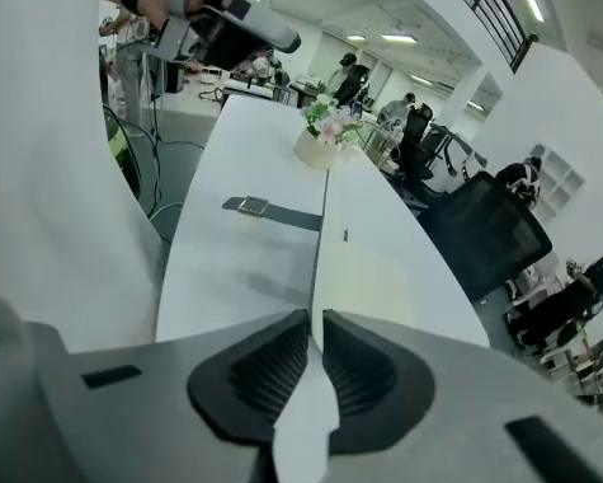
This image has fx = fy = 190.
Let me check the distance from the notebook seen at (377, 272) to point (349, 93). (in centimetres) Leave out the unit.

187.8

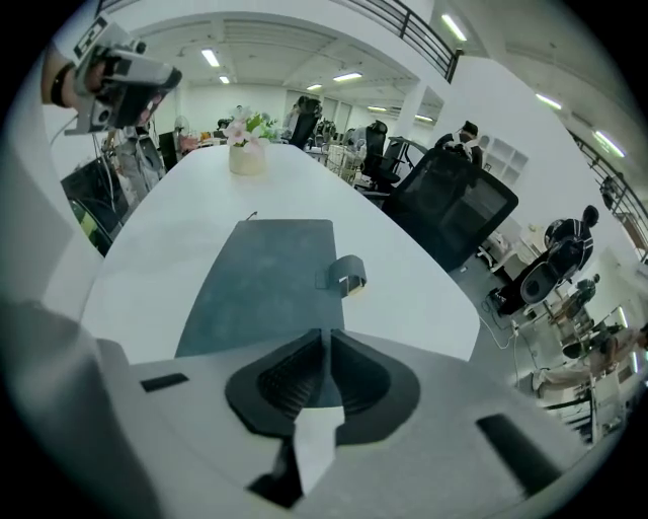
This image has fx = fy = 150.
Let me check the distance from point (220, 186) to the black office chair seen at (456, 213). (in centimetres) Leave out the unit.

81.2

